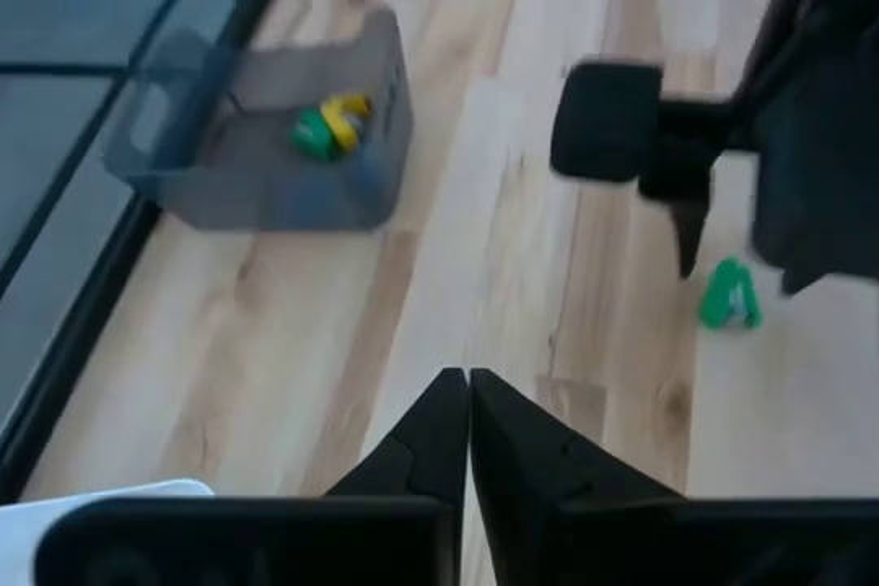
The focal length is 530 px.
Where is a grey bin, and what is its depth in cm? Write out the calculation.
Pixel: (209, 176)
Endpoints: (108, 149), (412, 114)
Size in pixels = √((412 - 108)² + (149 - 114)²) = 306 px
Actual size ≈ 21.3 cm
Depth = focal length × actual size / size in pixels = 530 × 21.3 / 306 = 36.9 cm
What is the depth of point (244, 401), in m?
0.343
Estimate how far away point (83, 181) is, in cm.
178.6
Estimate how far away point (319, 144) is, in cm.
40.1
